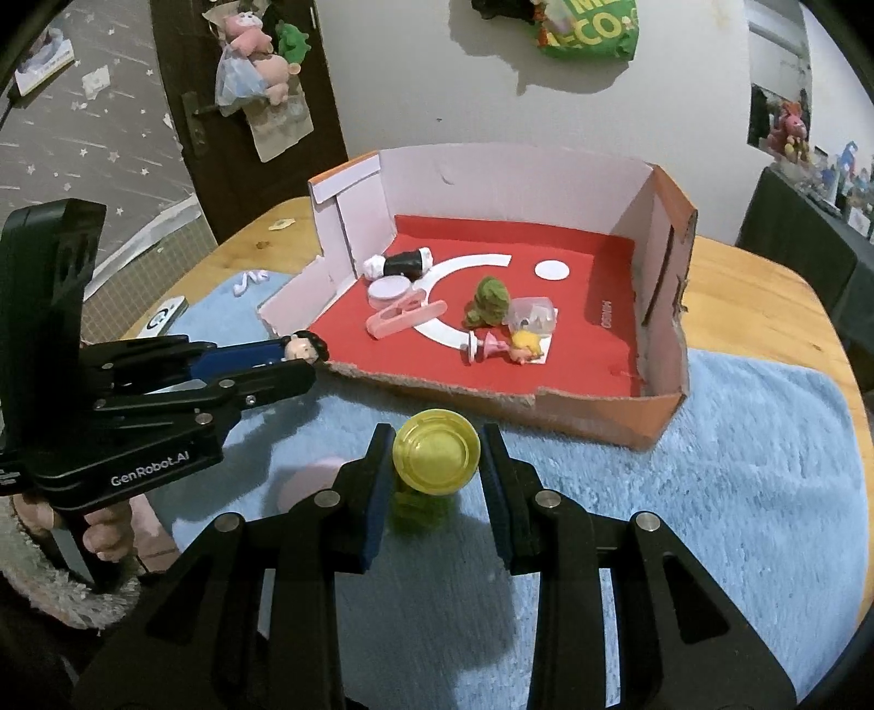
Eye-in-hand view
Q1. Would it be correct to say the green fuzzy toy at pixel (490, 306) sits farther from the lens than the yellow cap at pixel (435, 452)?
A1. yes

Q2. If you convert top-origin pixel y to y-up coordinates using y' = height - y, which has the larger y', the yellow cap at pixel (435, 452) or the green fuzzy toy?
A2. the green fuzzy toy

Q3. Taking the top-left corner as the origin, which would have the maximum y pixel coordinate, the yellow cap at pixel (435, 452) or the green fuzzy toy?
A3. the yellow cap

